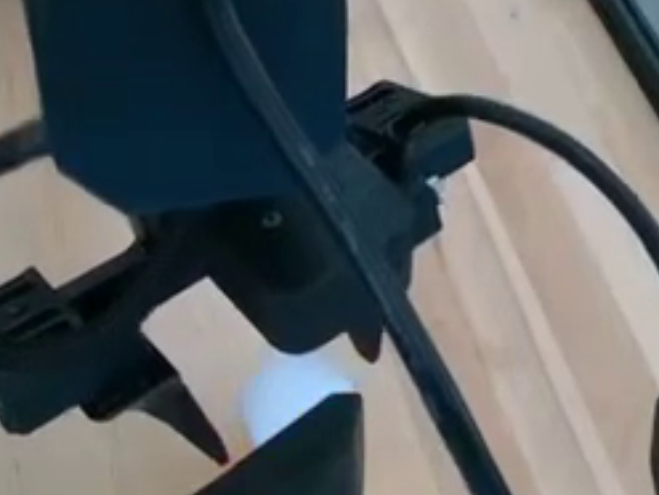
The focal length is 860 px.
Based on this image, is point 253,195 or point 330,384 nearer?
point 253,195

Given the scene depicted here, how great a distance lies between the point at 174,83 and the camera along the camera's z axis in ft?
0.561

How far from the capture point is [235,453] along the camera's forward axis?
399 millimetres

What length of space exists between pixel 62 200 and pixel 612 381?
30.3 centimetres

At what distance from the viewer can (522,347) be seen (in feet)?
1.489

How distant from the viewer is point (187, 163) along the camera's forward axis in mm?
179

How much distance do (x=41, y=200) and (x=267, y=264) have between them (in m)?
0.257

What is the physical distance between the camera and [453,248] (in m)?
0.483

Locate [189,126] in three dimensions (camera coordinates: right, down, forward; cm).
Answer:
(-2.7, -2.3, 17.5)

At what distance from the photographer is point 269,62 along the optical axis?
175 millimetres

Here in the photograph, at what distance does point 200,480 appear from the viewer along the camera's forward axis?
38.9cm

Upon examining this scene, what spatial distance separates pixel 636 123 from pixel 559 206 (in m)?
0.103

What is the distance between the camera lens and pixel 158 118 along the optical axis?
0.172 meters

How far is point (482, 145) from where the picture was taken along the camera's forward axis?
0.529m

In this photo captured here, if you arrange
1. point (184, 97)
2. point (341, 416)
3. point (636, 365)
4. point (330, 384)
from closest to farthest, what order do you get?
point (341, 416) < point (184, 97) < point (330, 384) < point (636, 365)

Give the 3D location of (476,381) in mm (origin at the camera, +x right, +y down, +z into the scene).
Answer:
(77, 69, 438)

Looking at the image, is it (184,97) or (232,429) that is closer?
(184,97)

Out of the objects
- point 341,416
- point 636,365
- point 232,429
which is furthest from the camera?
point 636,365

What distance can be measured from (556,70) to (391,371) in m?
0.263

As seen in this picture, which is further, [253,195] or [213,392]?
[213,392]

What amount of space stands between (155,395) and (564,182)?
32.4 cm

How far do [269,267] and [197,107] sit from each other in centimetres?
7.0

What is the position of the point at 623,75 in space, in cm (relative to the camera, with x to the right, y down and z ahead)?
(20.4, -11.9, 58.9)
